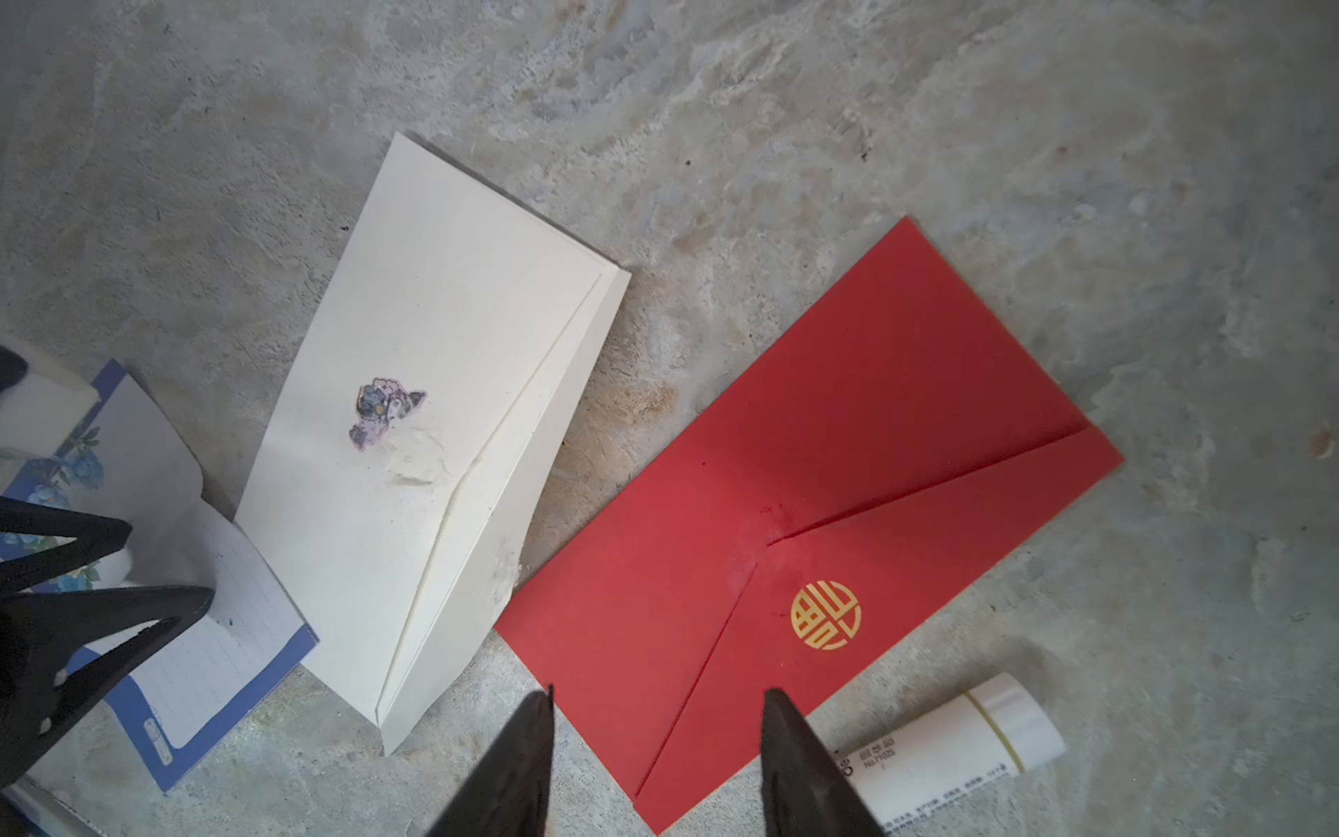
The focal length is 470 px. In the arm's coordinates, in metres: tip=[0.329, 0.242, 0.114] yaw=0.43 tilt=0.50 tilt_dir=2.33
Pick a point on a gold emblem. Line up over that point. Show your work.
Gold emblem: at (825, 614)
Going straight down, the gripper lands at: (682, 586)
Error right in the image ≈ 0.055 m
Error up in the image ≈ -0.009 m
Image right, in the arm's axes = (cos(yaw), sin(yaw)) = (cos(0.43), sin(0.43)) = (0.909, 0.417)
Image up, in the arm's axes = (-sin(yaw), cos(yaw)) = (-0.417, 0.909)
Move = error right × image right + error up × image up = 0.055 × (0.909, 0.417) + (-0.009) × (-0.417, 0.909) = (0.054, 0.015) m
New position = tip + move = (0.329, 0.242) + (0.054, 0.015) = (0.383, 0.257) m
Distance to move = √(0.054² + 0.015²) = 0.056 m
Lined up already (within 0.02 m)? 0.056 ≥ 0.02, so no
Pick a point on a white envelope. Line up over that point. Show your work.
White envelope: at (467, 309)
Going straight down, the gripper lands at: (682, 586)
Error right in the image ≈ -0.091 m
Error up in the image ≈ 0.108 m
Image right, in the arm's axes = (cos(yaw), sin(yaw)) = (cos(0.43), sin(0.43)) = (0.909, 0.417)
Image up, in the arm's axes = (-sin(yaw), cos(yaw)) = (-0.417, 0.909)
Move = error right × image right + error up × image up = -0.091 × (0.909, 0.417) + 0.108 × (-0.417, 0.909) = (-0.128, 0.060) m
New position = tip + move = (0.329, 0.242) + (-0.128, 0.060) = (0.201, 0.302) m
Distance to move = √((-0.128)² + 0.060²) = 0.141 m
Lined up already (within 0.02 m)? 0.141 ≥ 0.02, so no
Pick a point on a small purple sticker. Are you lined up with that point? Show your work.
Small purple sticker: at (388, 402)
Going straight down, the gripper lands at: (682, 586)
Error right in the image ≈ -0.131 m
Error up in the image ≈ 0.072 m
Image right, in the arm's axes = (cos(yaw), sin(yaw)) = (cos(0.43), sin(0.43)) = (0.909, 0.417)
Image up, in the arm's axes = (-sin(yaw), cos(yaw)) = (-0.417, 0.909)
Move = error right × image right + error up × image up = -0.131 × (0.909, 0.417) + 0.072 × (-0.417, 0.909) = (-0.149, 0.011) m
New position = tip + move = (0.329, 0.242) + (-0.149, 0.011) = (0.180, 0.253) m
Distance to move = √((-0.149)² + 0.011²) = 0.149 m
Lined up (within 0.02 m)? 0.149 ≥ 0.02, so no
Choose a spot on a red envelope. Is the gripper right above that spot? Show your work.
Red envelope: at (895, 446)
Going straight down, the gripper lands at: (682, 586)
Error right in the image ≈ 0.080 m
Error up in the image ≈ 0.051 m
Image right, in the arm's axes = (cos(yaw), sin(yaw)) = (cos(0.43), sin(0.43)) = (0.909, 0.417)
Image up, in the arm's axes = (-sin(yaw), cos(yaw)) = (-0.417, 0.909)
Move = error right × image right + error up × image up = 0.080 × (0.909, 0.417) + 0.051 × (-0.417, 0.909) = (0.051, 0.080) m
New position = tip + move = (0.329, 0.242) + (0.051, 0.080) = (0.380, 0.322) m
Distance to move = √(0.051² + 0.080²) = 0.095 m
Lined up (within 0.02 m)? 0.095 ≥ 0.02, so no
